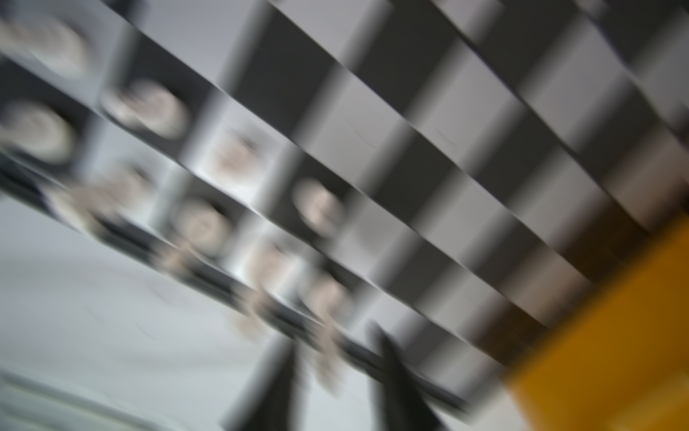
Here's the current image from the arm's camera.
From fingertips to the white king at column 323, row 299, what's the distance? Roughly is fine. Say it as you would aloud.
twenty-five millimetres
